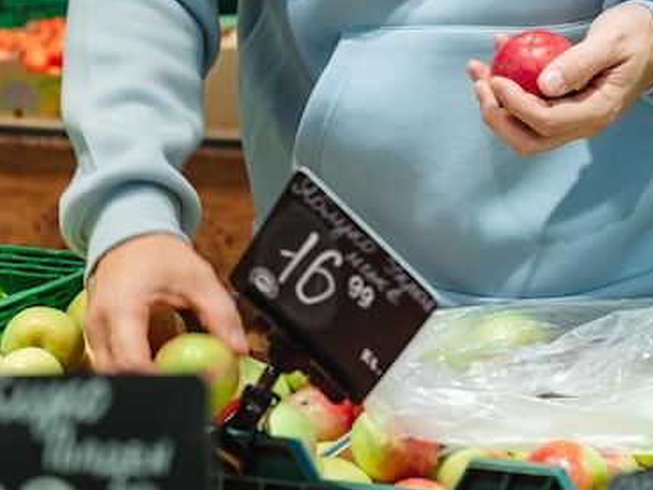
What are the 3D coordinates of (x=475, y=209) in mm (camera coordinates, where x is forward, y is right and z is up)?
(1709, 165, 39)

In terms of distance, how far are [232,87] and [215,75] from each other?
66 mm

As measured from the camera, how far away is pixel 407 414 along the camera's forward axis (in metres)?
1.42

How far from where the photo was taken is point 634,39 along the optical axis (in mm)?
1506

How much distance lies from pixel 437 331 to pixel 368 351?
0.40m

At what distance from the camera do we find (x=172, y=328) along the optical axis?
4.62 feet

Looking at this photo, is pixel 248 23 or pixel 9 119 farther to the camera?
pixel 9 119

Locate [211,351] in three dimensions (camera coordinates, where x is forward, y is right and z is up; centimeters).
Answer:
(130, -10, -9)

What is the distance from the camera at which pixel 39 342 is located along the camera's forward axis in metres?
1.66

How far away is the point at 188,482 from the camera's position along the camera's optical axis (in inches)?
35.5

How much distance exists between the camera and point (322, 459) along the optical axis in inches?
54.6

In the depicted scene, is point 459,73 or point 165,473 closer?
point 165,473

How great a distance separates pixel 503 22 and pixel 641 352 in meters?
0.39

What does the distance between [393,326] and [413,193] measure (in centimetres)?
54

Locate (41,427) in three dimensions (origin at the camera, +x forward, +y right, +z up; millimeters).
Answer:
(925, -169, -108)

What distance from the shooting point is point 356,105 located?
1682 millimetres

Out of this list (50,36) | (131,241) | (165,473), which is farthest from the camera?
(50,36)

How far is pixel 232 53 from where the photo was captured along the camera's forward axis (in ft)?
13.8

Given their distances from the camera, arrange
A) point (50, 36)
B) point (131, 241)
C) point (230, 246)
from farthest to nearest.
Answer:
point (50, 36) → point (230, 246) → point (131, 241)

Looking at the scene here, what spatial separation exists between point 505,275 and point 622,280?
134mm

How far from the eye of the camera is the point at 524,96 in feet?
4.72

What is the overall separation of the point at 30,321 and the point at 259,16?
1.59 ft

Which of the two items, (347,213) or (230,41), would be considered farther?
(230,41)
